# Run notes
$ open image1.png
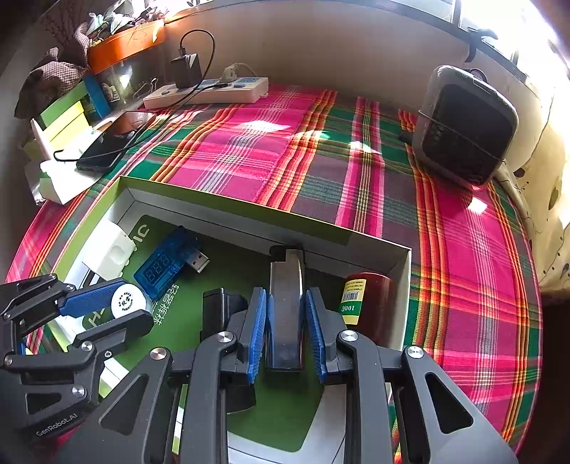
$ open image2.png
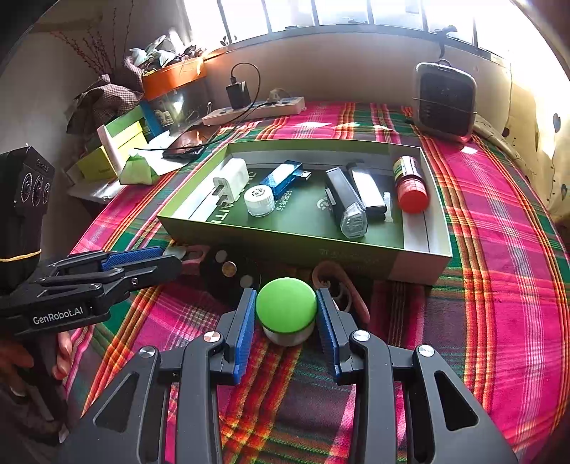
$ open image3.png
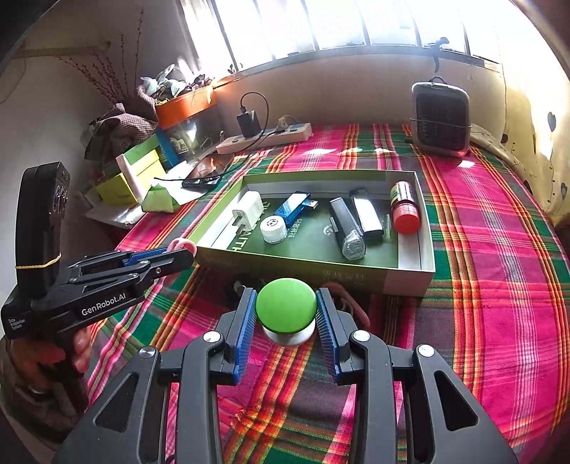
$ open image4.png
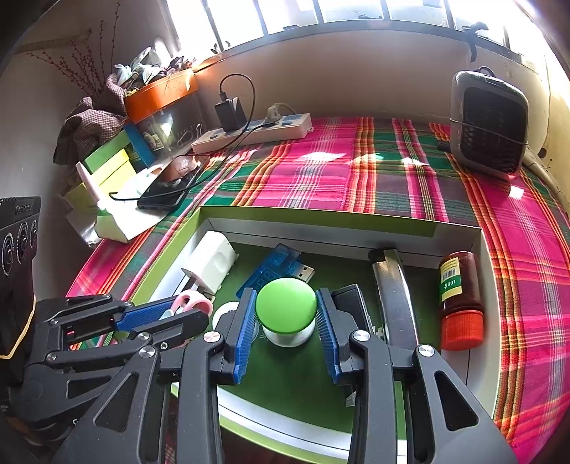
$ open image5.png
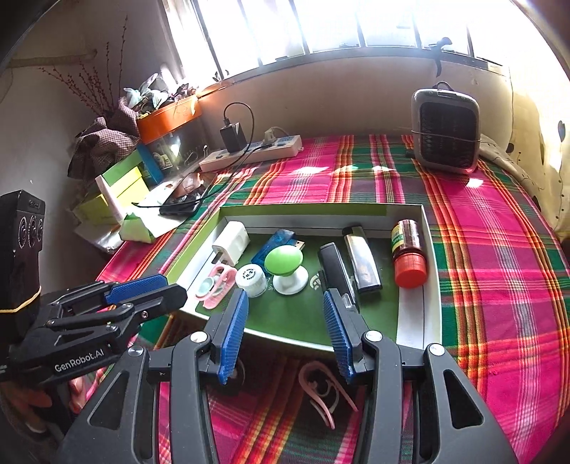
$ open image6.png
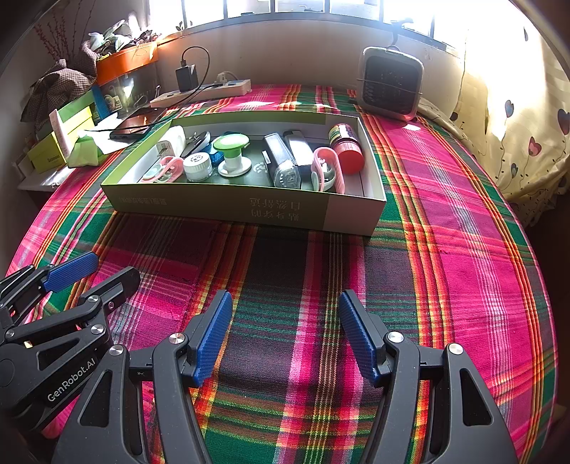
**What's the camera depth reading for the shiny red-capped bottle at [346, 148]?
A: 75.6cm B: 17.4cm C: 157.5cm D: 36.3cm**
B

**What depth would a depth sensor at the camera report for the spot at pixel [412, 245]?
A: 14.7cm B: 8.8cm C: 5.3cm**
A

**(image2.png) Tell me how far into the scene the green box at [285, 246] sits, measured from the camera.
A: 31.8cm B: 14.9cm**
B

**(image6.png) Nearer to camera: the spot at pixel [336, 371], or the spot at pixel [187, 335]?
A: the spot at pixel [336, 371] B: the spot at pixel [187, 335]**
B

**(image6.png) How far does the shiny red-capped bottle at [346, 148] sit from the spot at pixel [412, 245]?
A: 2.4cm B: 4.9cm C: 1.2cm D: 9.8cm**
D

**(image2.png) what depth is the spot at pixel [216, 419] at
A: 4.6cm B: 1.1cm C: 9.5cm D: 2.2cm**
A

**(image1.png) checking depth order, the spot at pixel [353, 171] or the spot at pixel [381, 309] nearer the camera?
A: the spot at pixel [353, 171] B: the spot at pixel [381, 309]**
B

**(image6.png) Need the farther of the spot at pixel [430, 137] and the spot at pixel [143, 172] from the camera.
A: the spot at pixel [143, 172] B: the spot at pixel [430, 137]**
B

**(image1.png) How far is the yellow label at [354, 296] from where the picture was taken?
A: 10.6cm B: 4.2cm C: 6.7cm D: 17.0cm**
A

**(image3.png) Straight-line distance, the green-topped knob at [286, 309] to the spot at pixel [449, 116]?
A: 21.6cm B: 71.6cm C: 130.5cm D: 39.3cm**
D

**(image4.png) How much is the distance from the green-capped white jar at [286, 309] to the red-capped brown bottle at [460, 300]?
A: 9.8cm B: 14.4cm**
A

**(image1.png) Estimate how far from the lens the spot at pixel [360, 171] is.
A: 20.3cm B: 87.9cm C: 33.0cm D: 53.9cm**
A

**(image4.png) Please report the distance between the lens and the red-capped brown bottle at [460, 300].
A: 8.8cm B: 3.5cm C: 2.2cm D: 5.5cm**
A

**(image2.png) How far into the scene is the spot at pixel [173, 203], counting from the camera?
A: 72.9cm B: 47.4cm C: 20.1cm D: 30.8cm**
C

